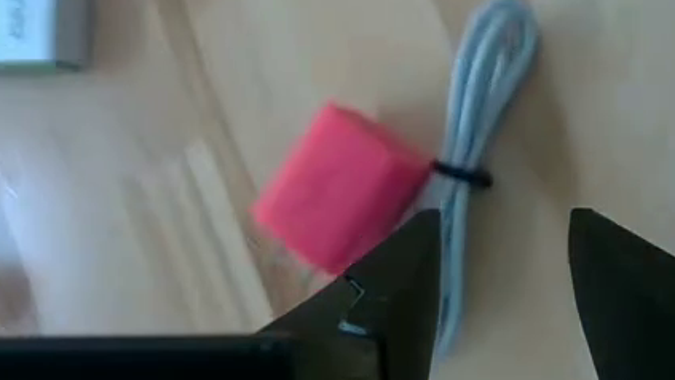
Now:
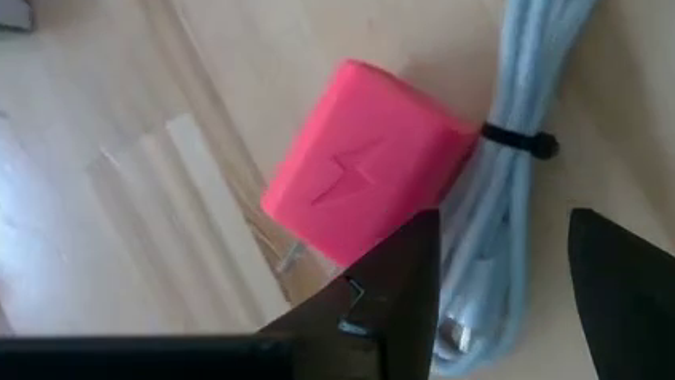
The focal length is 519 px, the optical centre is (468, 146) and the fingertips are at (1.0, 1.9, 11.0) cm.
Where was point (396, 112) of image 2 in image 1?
[362, 147]
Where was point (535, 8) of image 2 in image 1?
[475, 72]
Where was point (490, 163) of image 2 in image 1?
[438, 191]
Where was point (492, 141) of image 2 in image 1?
[439, 173]
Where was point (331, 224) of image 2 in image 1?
[307, 233]
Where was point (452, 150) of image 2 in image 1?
[407, 180]
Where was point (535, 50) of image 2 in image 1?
[475, 104]
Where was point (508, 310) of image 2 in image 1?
[447, 316]
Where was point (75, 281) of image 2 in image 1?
[98, 281]
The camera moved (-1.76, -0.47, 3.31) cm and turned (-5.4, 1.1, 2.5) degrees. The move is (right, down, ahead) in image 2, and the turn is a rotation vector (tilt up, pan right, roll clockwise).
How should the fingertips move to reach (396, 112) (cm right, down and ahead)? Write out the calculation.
Match in image 1: (362, 147)
Lens distortion: small
With the camera's turn undone = (362, 147) rotated by (5.4, -1.1, -2.5) degrees = (350, 103)
Parallax in x = 350 - 396 = -46 px
Pixels from centre = 350 - 468 = -118 px
Depth = (focal length · move right - pixels from centre · move ahead) / parallax = (519 · (-1.76) - (-118) · 3.31) / (-46) = (-913.44 - (-390.58)) / (-46) = -522.86 / (-46) = 11.4 cm
Right of the camera = (x - centre x) · depth / focal length = (396 - 468) · 11.4 / 519 = -1.6 cm
Down from the camera = (y - centre y) · depth / focal length = (112 - 146) · 11.4 / 519 = -0.7 cm
Offset = (right, down, depth) - fingertips = (-1.6, -0.7, 11.4) - (1.0, 1.9, 11.0) = (-2.6, -2.6, 0.4) cm
Between the fingers? no
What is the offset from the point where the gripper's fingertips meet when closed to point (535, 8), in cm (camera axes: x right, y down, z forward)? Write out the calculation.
Match in image 1: (475, 72)
Lens distortion: small
With the camera's turn undone = (475, 72) rotated by (5.4, -1.1, -2.5) degrees = (461, 21)
Parallax in x = 461 - 535 = -74 px
Pixels from centre = 461 - 468 = -7 px
Depth = (focal length · move right - pixels from centre · move ahead) / parallax = (519 · (-1.76) - (-7) · 3.31) / (-74) = (-913.44 - (-23.17)) / (-74) = -890.27 / (-74) = 12.0 cm
Right of the camera = (x - centre x) · depth / focal length = (535 - 468) · 12.0 / 519 = 1.5 cm
Down from the camera = (y - centre y) · depth / focal length = (8 - 146) · 12.0 / 519 = -3.2 cm
Offset = (right, down, depth) - fingertips = (1.5, -3.2, 12.0) - (1.0, 1.9, 11.0) = (0.5, -5.1, 1.0) cm
Between the fingers? no
